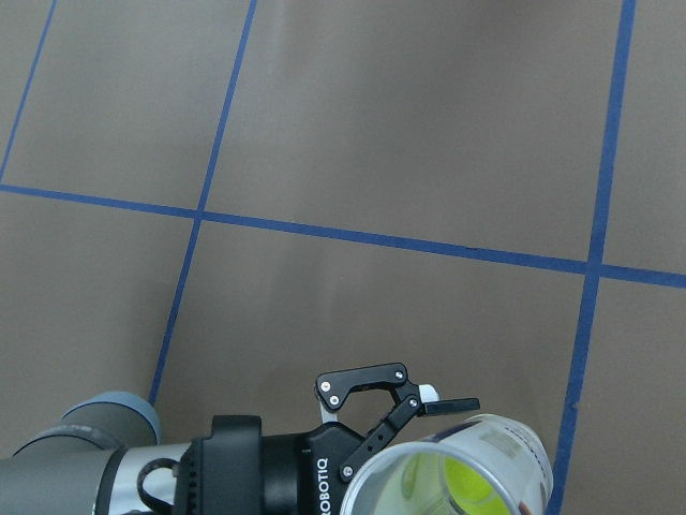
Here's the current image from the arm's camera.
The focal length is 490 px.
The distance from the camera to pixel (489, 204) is 42.2 cm.
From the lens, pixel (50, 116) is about 71.6 cm away.
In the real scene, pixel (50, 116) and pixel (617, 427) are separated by 78.9 cm, point to point.
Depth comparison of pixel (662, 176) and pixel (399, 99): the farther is pixel (399, 99).
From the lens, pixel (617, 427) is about 35.2 cm away.
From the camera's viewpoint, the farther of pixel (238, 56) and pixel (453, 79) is pixel (238, 56).
